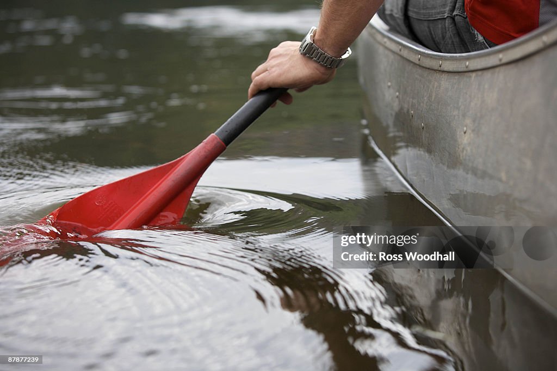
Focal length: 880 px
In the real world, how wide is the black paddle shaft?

0.03 meters

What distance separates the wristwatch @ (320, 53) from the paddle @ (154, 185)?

0.32 meters

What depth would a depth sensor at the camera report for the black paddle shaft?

1.32 meters

